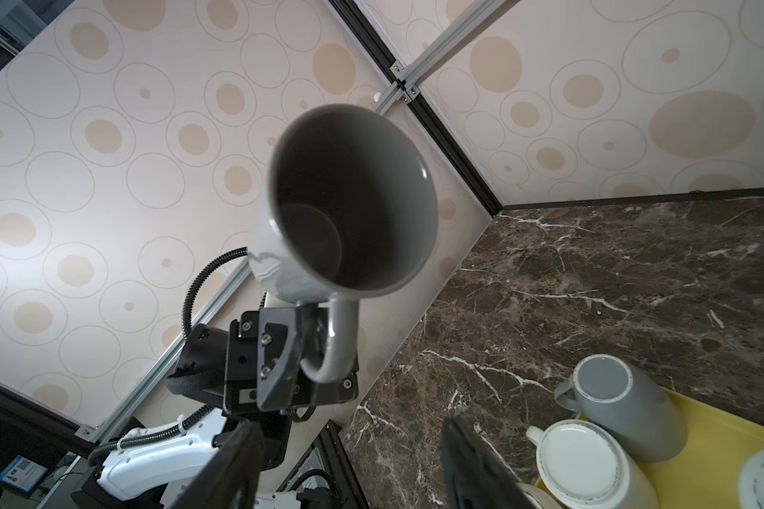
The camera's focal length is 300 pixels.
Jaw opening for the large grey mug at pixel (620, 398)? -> 65 millimeters
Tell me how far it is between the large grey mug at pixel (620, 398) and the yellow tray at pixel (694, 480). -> 108 millimeters
